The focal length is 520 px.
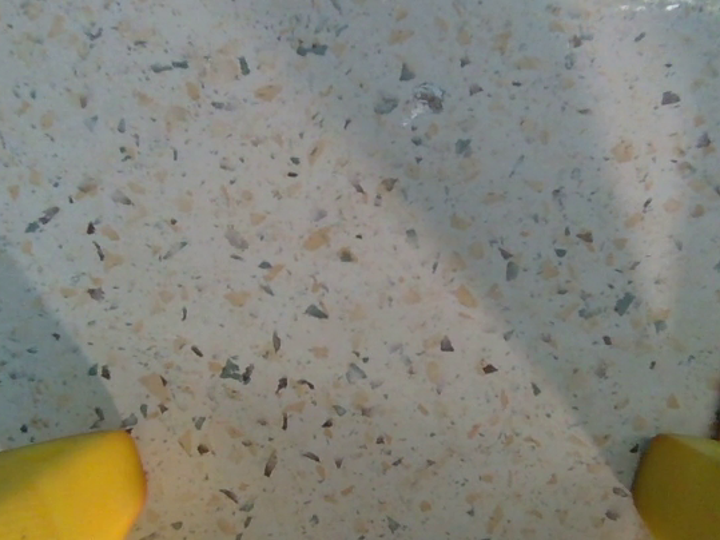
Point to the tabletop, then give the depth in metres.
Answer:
(357, 214), 0.089 metres

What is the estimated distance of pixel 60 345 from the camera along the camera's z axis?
0.09 m

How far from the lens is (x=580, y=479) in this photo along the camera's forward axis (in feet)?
0.29

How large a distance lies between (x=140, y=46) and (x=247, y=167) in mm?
28

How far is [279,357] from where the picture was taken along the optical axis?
0.09 meters

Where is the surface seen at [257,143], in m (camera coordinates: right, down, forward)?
(-0.017, -0.022, 0.089)

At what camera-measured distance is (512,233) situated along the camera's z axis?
87 mm

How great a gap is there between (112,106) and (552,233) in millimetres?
78

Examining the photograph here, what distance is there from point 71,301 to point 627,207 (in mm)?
98

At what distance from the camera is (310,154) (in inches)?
3.50

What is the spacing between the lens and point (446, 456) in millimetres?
91

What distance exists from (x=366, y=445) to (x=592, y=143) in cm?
6.5

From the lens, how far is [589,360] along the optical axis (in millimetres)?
88

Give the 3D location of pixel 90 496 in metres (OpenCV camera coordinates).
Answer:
(-0.042, 0.035, 0.082)

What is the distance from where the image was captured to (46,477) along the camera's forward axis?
73 mm
